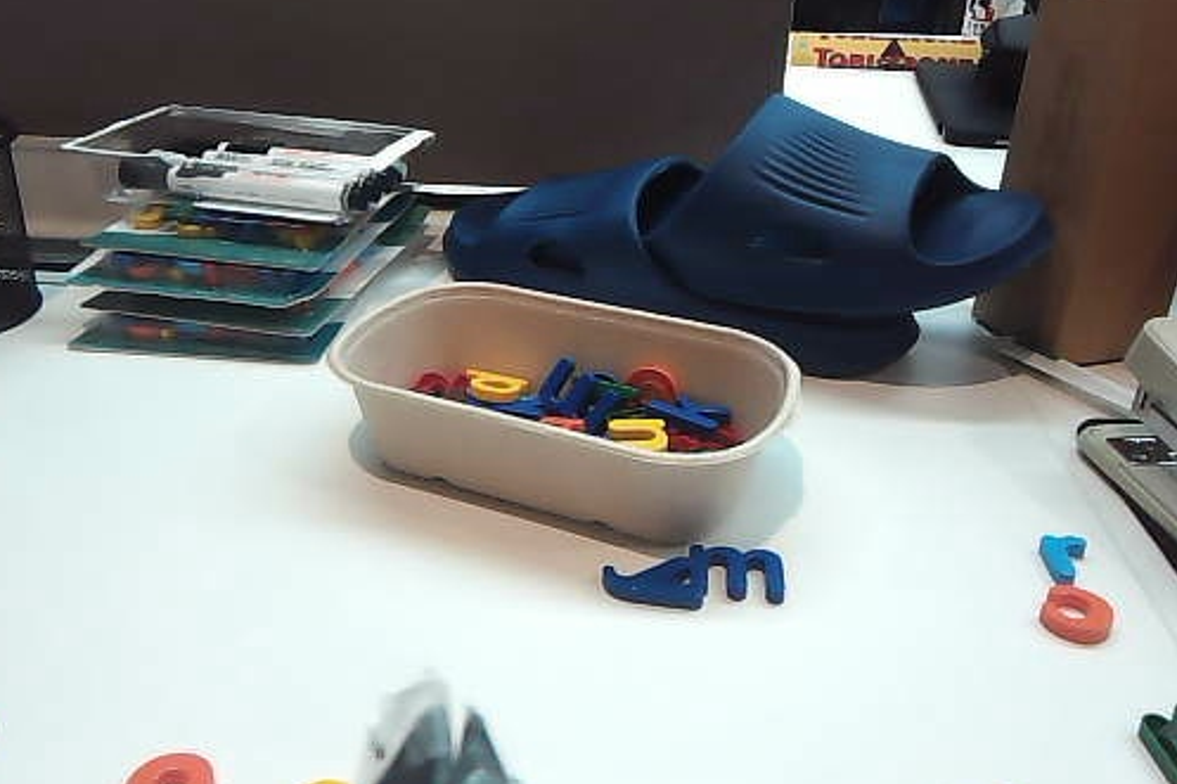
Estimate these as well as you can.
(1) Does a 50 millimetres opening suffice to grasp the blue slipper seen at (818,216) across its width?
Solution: no
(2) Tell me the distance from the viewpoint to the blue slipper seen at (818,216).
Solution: around 505 millimetres
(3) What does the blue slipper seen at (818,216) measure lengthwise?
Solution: around 143 millimetres
